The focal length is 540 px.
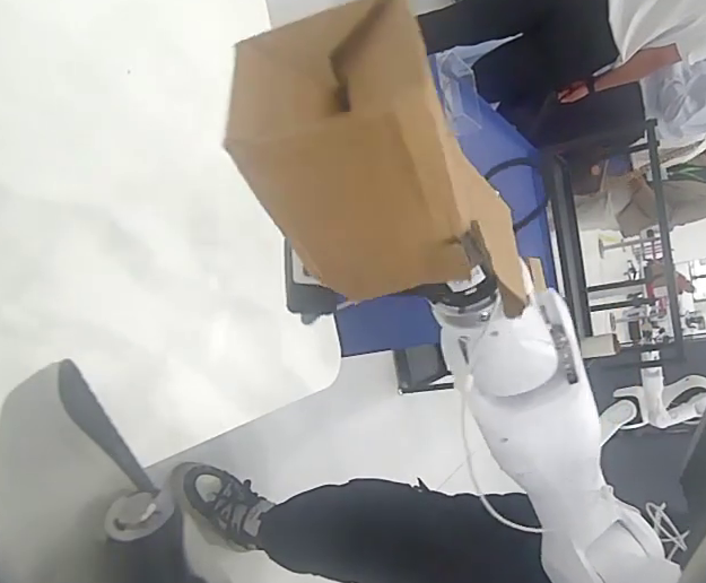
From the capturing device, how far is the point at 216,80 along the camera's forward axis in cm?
63.8

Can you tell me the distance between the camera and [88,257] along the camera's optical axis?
47.2 cm

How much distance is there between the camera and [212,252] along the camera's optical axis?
0.583 m

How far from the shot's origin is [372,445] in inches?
76.69

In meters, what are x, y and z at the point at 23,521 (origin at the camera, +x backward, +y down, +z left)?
(-0.079, 0.032, 0.046)

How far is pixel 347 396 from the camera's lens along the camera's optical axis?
189.7 centimetres

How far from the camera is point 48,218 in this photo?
0.453 metres

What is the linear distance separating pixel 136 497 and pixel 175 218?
0.500 m

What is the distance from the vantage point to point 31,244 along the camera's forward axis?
43.8 cm

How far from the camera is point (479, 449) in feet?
9.116

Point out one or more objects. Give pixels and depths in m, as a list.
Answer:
- carton (362,165): 0.220 m

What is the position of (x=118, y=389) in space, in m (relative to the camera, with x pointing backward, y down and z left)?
(-0.465, 0.080, 0.189)

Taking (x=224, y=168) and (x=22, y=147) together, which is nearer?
(x=22, y=147)

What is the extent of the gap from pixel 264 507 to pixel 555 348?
1049 millimetres

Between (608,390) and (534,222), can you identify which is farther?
(608,390)

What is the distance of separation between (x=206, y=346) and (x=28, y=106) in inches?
9.17

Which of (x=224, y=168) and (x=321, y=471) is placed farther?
(x=321, y=471)

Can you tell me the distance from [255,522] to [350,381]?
758 mm
